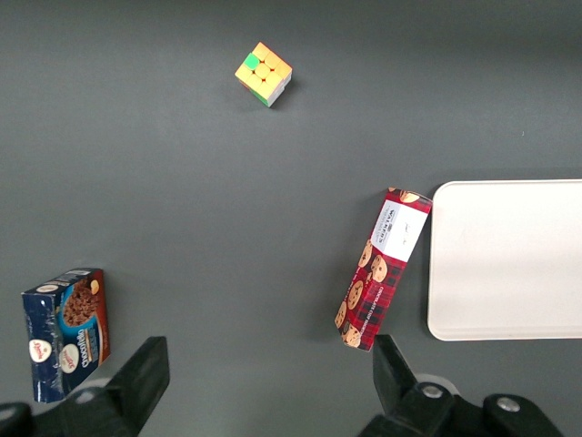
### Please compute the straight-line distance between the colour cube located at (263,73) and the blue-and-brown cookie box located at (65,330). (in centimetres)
They're about 45.1 cm apart.

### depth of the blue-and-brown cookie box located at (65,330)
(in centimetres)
Around 49.4 cm.

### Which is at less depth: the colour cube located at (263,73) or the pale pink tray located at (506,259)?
The colour cube.

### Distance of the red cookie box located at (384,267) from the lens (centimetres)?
48.4 cm or so.

